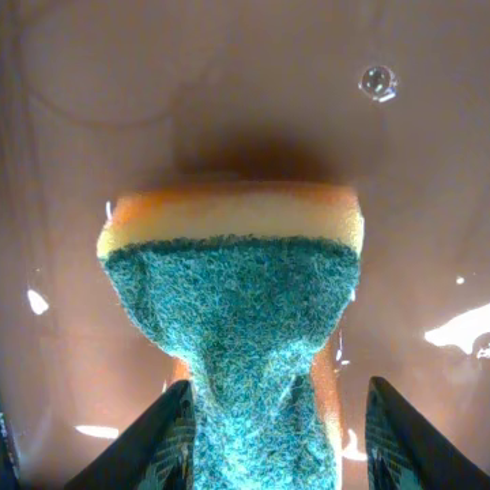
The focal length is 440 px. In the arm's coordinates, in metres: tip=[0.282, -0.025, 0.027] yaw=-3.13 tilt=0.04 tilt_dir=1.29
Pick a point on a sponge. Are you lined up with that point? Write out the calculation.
Sponge: pixel (229, 257)
Spot straight below the gripper: (281, 375)
Gap right in the picture ≈ -0.011 m
Gap up in the picture ≈ 0.030 m
Picture right, in the arm's axes = (cos(yaw), sin(yaw)) = (cos(-3.13), sin(-3.13)) = (-1.000, -0.012)
Picture up, in the arm's axes = (-sin(yaw), cos(yaw)) = (0.012, -1.000)
Move = gap right * picture right + gap up * picture up = -0.011 * (-1.000, -0.012) + 0.030 * (0.012, -1.000) = (0.011, -0.030) m
New position = tip + move = (0.282, -0.025) + (0.011, -0.030) = (0.293, -0.055) m
Length of the move = sqrt(0.011^2 + (-0.030)^2) = 0.032 m
Lined up (within 0.02 m)? 0.032 >= 0.02, so no
